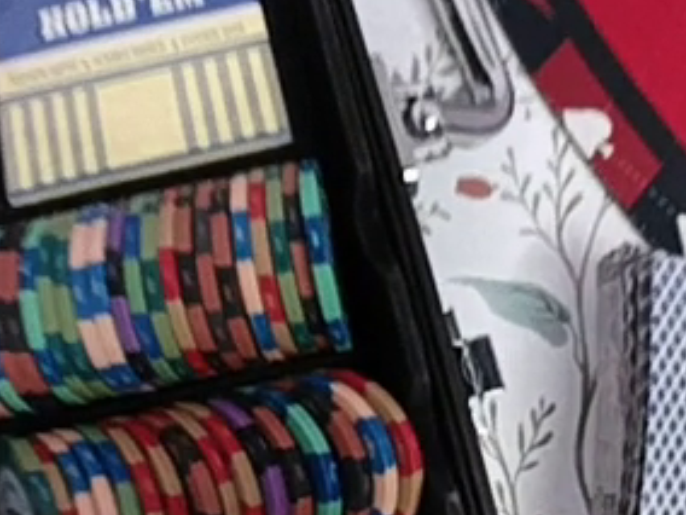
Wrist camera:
* **farther item, the surface at (643,22) vs the surface at (404,264):** surface at (643,22)
* **lens-to-surface at (35,76) distance (centimeters):** 18.0
* **depth of the surface at (402,206) (centimeters):** 16.9
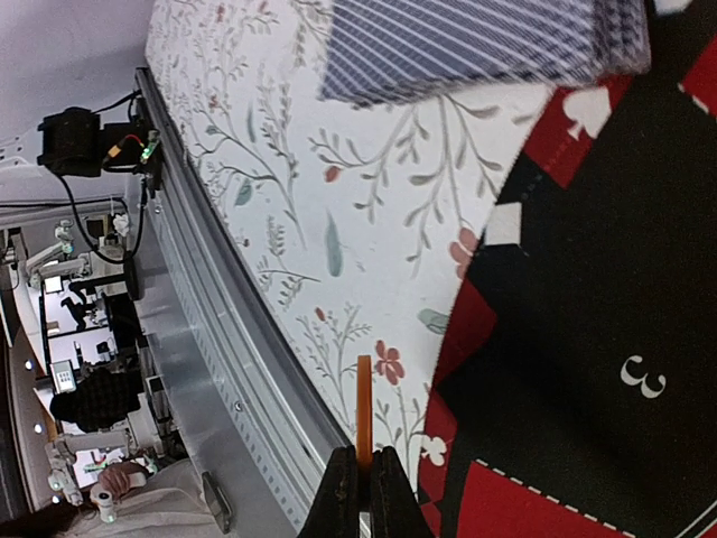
* **farther item, the surface at (682,238) vs the surface at (450,492):** surface at (450,492)
* **lens-to-surface at (392,22) distance (centimeters):** 8.7
* **depth of the surface at (264,164) (centimeters):** 21.3
